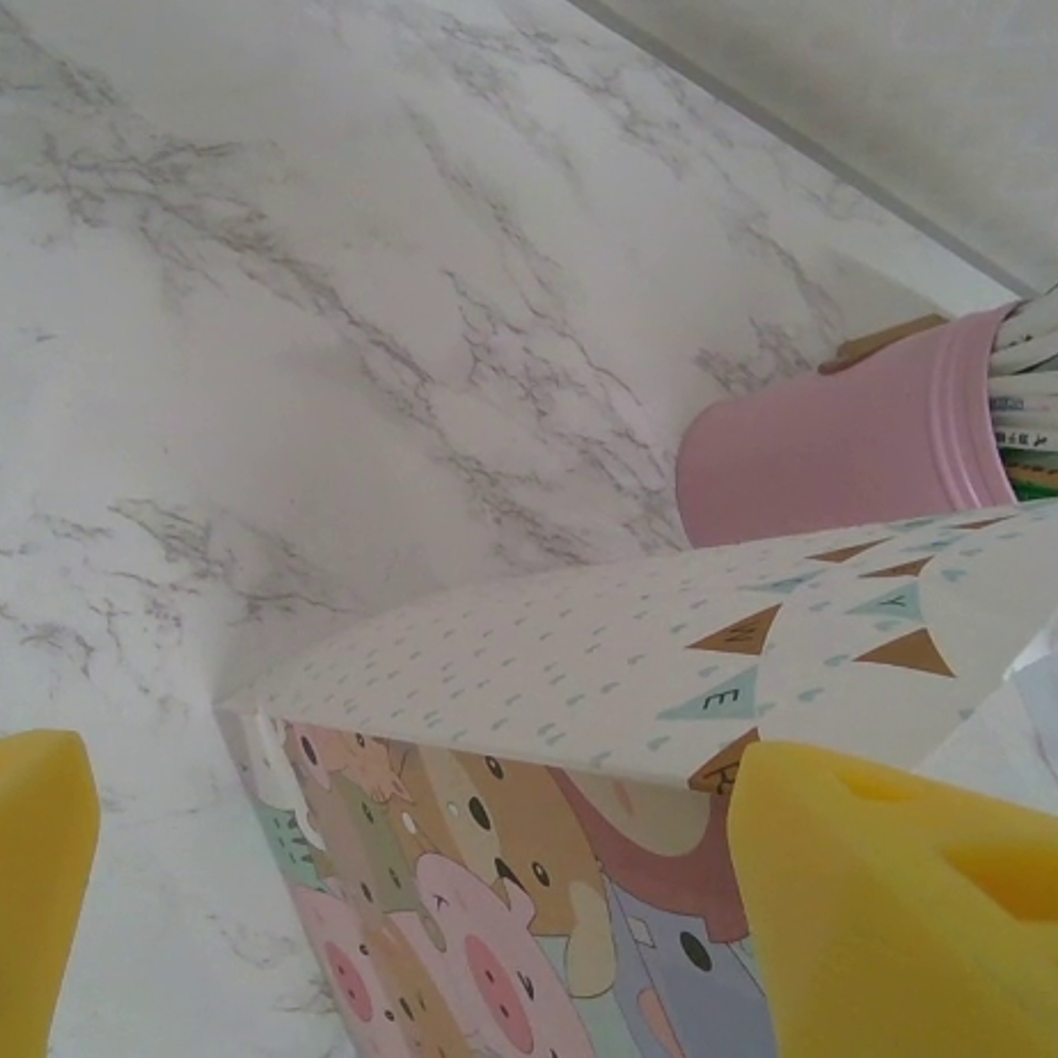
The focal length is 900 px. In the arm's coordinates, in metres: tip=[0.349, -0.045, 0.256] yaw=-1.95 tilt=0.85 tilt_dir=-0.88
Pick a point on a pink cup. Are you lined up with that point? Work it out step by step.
Pink cup: at (880, 440)
Spot straight below the gripper: (75, 722)
Offset right in the image ≈ 0.281 m
Offset up in the image ≈ 0.112 m
Image right, in the arm's axes = (cos(yaw), sin(yaw)) = (cos(-1.95), sin(-1.95)) = (-0.370, -0.929)
Image up, in the arm's axes = (-sin(yaw), cos(yaw)) = (0.929, -0.370)
Move = offset right * image right + offset up * image up = 0.281 * (-0.370, -0.929) + 0.112 * (0.929, -0.370) = (0.000, -0.302) m
Target = tip + move = (0.349, -0.045) + (0.000, -0.302) = (0.349, -0.347) m
Length of the move = sqrt(0.000^2 + (-0.302)^2) = 0.302 m
Lined up (within 0.02 m)? 0.302 >= 0.02, so no
